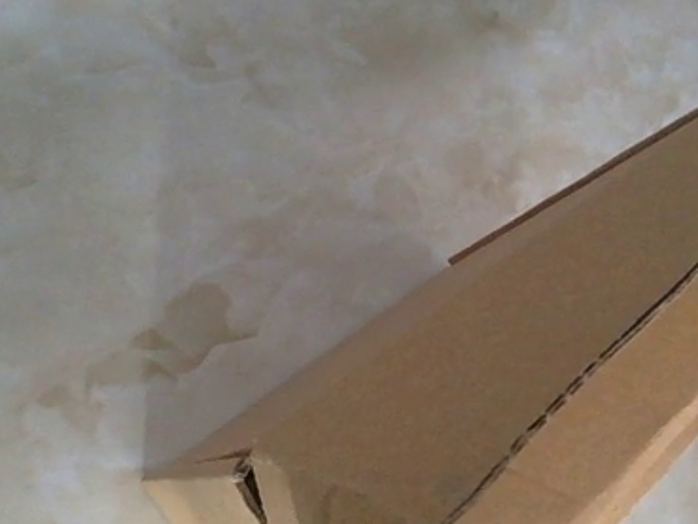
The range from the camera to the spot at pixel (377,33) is 345 mm.
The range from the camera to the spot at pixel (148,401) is 255 mm.
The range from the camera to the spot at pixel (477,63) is 365 mm.
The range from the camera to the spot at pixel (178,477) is 220 mm.
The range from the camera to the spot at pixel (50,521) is 231 mm.
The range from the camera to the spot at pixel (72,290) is 256 mm.
